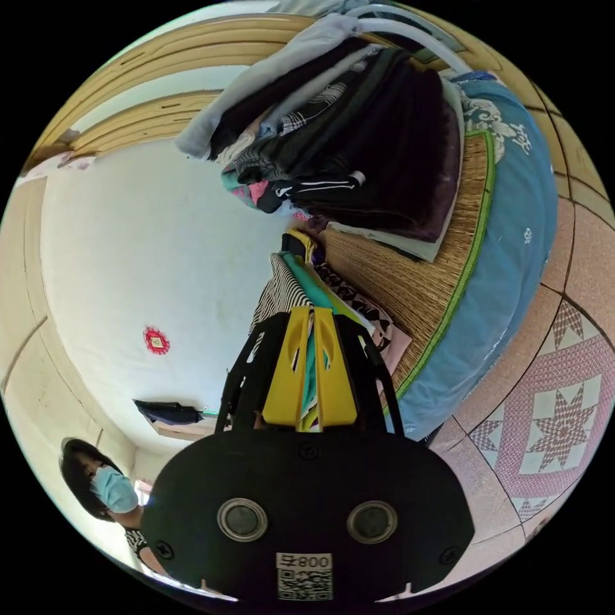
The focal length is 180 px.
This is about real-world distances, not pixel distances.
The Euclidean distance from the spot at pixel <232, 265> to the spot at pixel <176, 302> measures 2.0ft.
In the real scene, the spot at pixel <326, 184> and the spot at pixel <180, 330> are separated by 5.7ft, point to point.
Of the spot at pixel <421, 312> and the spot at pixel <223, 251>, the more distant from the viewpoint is the spot at pixel <223, 251>.
